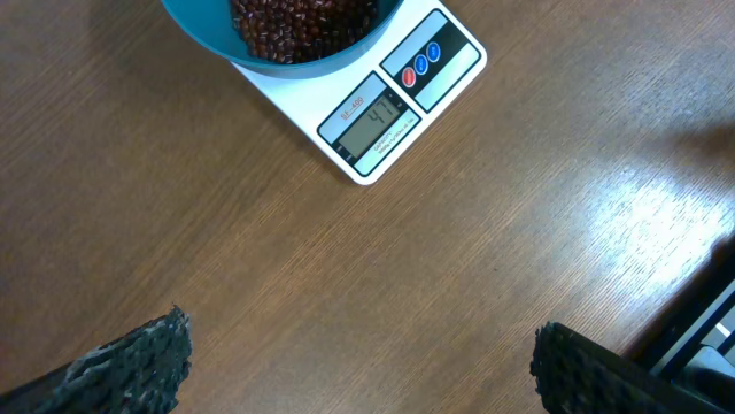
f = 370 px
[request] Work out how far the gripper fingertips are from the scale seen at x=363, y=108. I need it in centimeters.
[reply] Straight-line range from the fingertips to the scale seen at x=363, y=108: 23.4 cm.
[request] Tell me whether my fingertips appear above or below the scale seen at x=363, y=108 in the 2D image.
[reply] In the 2D image, the fingertips are below the scale seen at x=363, y=108.
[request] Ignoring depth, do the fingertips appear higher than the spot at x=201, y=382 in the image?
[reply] Yes.
